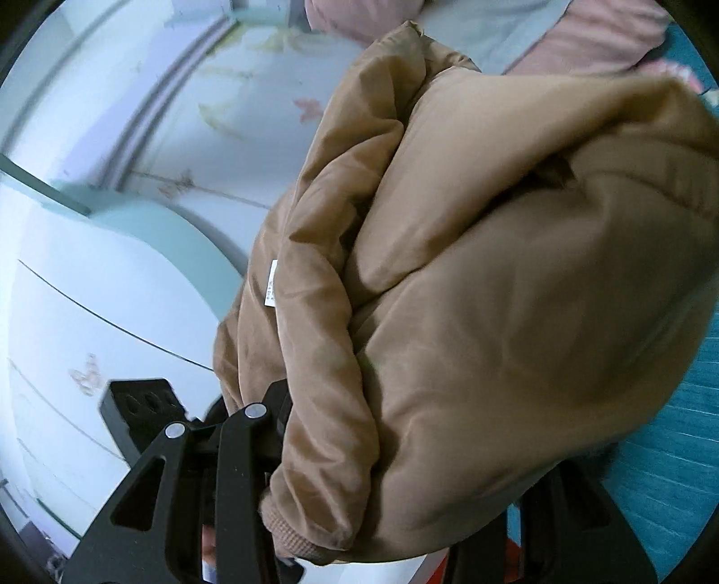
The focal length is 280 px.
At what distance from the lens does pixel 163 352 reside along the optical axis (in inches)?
19.55

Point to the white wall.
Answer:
[113,292]

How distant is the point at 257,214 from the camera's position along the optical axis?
0.629m

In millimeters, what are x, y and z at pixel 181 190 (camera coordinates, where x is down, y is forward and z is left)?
(-273, 582, 473)

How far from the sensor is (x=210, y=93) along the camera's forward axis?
1.952 feet

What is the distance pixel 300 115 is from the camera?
65.7cm

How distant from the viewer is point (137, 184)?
0.540 m

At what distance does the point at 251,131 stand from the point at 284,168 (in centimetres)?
16.1

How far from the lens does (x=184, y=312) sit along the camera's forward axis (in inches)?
20.19

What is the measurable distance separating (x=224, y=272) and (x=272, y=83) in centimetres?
60.9

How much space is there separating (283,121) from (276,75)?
8.41 inches

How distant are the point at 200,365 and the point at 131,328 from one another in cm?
20.3

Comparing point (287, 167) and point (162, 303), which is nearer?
point (162, 303)

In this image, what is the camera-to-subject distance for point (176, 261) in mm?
545

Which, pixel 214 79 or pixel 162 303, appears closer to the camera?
pixel 162 303

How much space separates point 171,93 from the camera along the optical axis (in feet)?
1.785

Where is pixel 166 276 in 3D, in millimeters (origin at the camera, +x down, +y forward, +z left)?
(-40, 507, 434)
